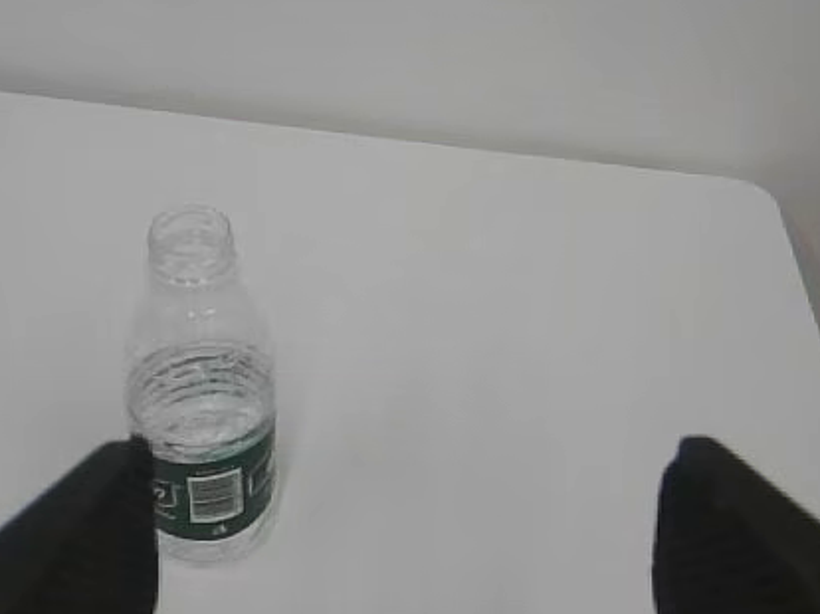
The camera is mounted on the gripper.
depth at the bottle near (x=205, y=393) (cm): 36.9
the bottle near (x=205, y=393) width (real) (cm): 5.8
